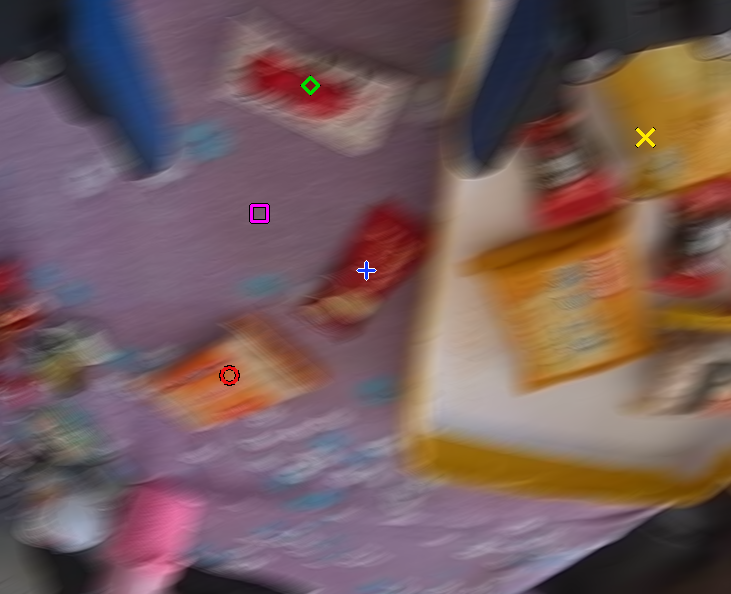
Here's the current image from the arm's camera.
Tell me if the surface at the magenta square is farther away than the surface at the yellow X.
Yep
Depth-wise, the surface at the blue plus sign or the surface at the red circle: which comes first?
surface at the blue plus sign
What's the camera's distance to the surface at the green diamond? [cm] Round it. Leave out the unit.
18
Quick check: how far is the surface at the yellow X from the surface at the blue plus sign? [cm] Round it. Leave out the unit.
15
